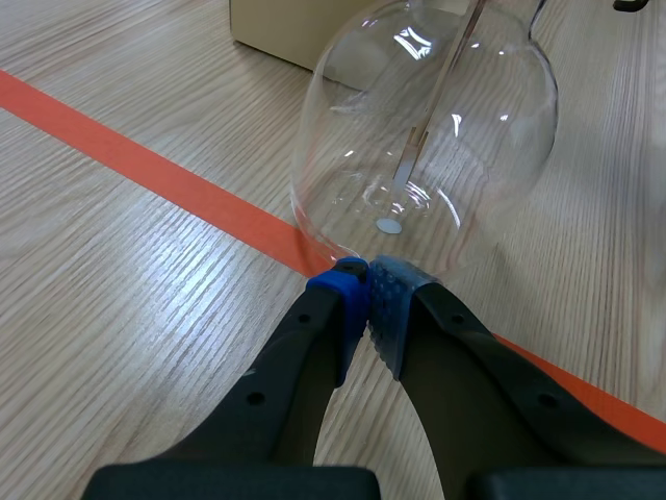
[request] Which is farther away in this picture, the surface at (29, 35) or the surface at (195, 434)?
[reply] surface at (29, 35)
[request] which is nearer, the surface at (152, 31) or the surface at (314, 481)
[reply] surface at (314, 481)
[request] How far apart are the surface at (195, 434) and the surface at (314, 481) in real space, point to point (centimetres)? Number only.
[reply] 2.5
[request] Quick one: depth of the surface at (548, 368) (centimetres)? Number only.
[reply] 16.7
[request] Estimate how far from the lens the surface at (314, 40) is. (in centimetres) Number only.
[reply] 23.8
[request] Is the surface at (540, 188) more distant from the camera than 52cm?
[reply] no
[request] Distance, the surface at (314, 40) to the surface at (548, 368) (centimetres)? Number only.
[reply] 21.2
